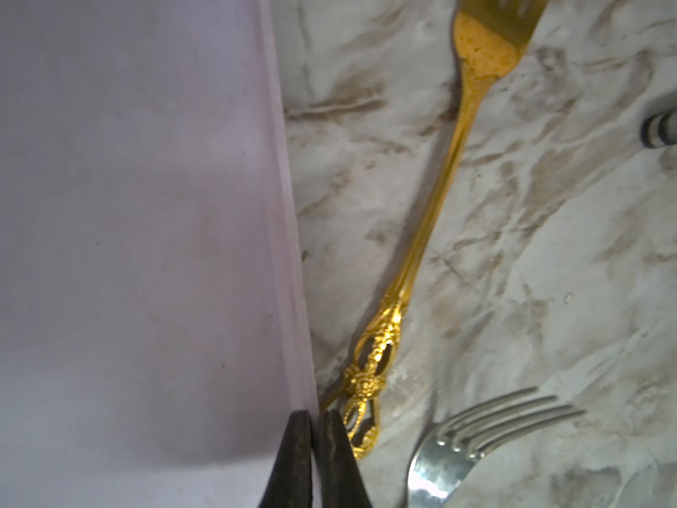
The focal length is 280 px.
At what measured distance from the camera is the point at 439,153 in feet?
0.319

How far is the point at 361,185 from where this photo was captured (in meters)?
0.094

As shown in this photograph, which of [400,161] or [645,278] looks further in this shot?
[645,278]

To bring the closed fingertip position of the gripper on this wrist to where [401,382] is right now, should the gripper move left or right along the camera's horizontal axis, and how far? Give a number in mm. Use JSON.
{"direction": "right", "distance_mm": 29}

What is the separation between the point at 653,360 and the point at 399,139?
0.135 metres

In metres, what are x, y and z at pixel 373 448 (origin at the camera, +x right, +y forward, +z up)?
(0.013, 0.106, -0.068)

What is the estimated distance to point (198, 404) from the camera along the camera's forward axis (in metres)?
0.085

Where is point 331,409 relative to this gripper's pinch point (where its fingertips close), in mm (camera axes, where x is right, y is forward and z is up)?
(4, 0, 4)

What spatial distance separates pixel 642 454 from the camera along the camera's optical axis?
0.129m

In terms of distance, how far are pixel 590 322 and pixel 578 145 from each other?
0.062 meters

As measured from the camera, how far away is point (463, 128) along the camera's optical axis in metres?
0.097

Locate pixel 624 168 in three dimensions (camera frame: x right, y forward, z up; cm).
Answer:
(10.3, 11.0, 2.9)

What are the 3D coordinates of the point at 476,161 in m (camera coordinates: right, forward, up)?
(0.046, 0.100, 0.029)

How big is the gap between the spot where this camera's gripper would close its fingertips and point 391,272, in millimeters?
52

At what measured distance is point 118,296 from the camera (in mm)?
78

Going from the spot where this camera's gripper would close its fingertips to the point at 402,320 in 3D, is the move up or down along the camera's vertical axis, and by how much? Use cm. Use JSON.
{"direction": "up", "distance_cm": 3.0}

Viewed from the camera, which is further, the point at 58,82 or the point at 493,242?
the point at 493,242

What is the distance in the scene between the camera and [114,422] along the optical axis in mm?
82

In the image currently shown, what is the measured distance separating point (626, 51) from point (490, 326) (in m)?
0.099

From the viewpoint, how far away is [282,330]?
89 millimetres

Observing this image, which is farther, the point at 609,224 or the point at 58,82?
the point at 609,224

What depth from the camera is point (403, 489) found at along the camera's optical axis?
0.363 ft

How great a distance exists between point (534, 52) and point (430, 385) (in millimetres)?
112

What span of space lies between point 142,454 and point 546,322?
0.147m

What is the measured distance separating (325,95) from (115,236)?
0.073 meters
